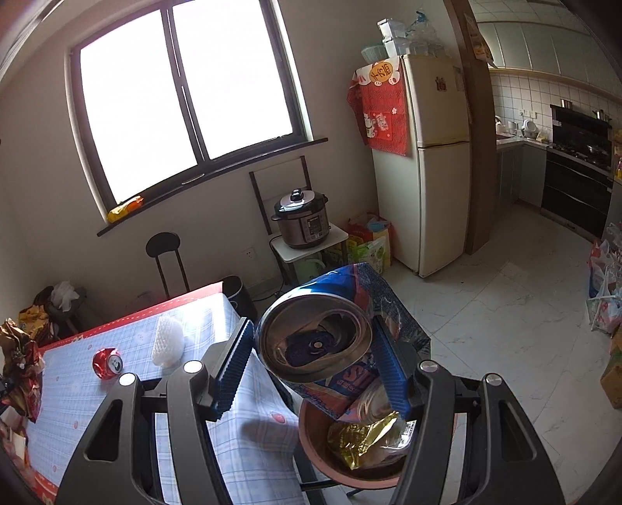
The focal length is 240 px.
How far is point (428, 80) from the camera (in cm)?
83.4
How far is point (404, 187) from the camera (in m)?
1.28
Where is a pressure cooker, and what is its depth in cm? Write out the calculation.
Location: (301, 216)
Endpoints: (298, 188), (301, 248)
Span in pixels = sqrt((301 - 298)**2 + (248 - 188)**2) = 60 px
Actual span ~ 32.0 cm
Distance = focal length * actual span / span in pixels = 240 * 32.0 / 60 = 128.0 cm
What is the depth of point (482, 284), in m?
1.29
